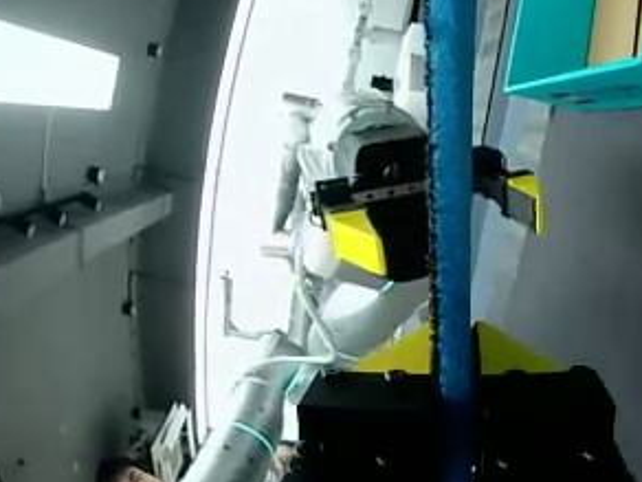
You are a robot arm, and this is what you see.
The distance between the lens and the surface at (333, 60) is 4.52 meters.
Seen from the camera, of the surface at (218, 16) and the surface at (172, 329) the further one is the surface at (172, 329).
Between the surface at (104, 243) and the surface at (176, 128), the more distant from the lens is the surface at (176, 128).
The depth of the surface at (67, 254) is 3.01 meters.
From where the picture was taken, the surface at (267, 157) is about 4.86 meters away.
Straight-line distance, the surface at (176, 128) to the surface at (267, 157): 1.08 meters.
